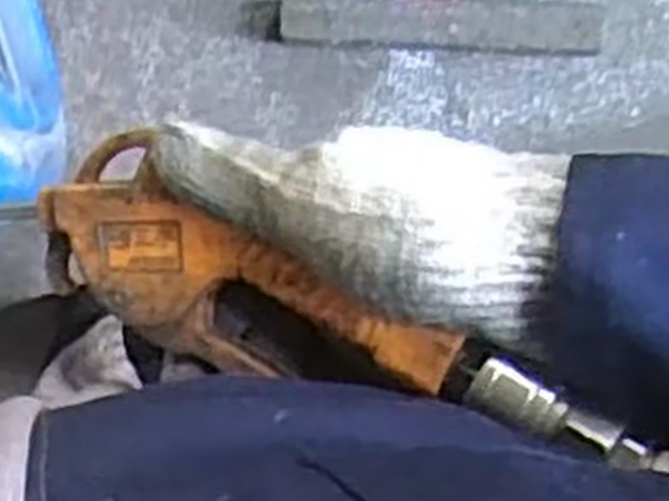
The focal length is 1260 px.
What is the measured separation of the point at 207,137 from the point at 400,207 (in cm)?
6.8

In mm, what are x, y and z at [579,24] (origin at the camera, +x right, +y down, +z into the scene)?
(148, -137, 779)

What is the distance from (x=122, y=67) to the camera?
799mm

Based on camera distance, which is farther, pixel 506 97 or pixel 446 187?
pixel 506 97

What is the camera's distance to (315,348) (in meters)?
0.37

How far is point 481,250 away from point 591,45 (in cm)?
50.0

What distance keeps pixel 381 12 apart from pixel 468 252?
1.584 ft

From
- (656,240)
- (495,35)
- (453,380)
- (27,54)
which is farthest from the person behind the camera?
(495,35)

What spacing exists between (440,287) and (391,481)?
0.10 metres

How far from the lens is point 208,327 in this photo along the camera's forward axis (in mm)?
377

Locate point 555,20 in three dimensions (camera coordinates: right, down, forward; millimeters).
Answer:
(133, -139, 778)

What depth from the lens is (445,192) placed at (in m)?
0.32

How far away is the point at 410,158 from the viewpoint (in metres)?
0.33

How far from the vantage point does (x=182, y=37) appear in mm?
801

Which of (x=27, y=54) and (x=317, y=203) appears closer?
(x=317, y=203)

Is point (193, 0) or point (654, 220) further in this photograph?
point (193, 0)

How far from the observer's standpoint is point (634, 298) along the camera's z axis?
0.984 feet

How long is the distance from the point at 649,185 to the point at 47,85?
1.569 feet

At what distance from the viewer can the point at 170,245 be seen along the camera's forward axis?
0.37 meters

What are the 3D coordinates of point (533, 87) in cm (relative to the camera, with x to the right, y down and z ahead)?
(12.5, -10.3, 80.9)

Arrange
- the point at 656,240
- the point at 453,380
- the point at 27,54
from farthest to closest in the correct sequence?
the point at 27,54, the point at 453,380, the point at 656,240

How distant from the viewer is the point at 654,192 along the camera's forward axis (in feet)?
1.00

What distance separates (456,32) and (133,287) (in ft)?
1.46
